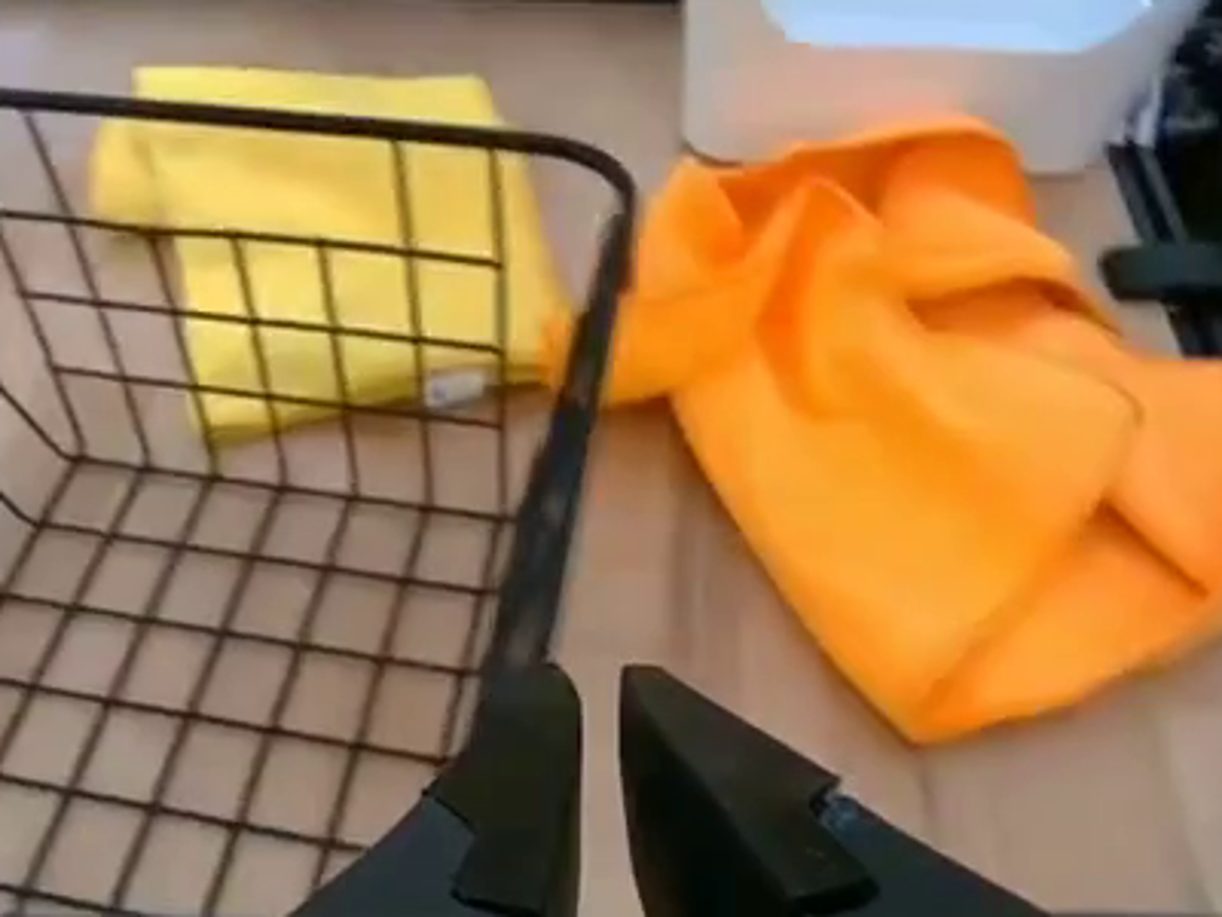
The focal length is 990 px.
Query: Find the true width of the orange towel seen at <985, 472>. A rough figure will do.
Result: 0.21 metres
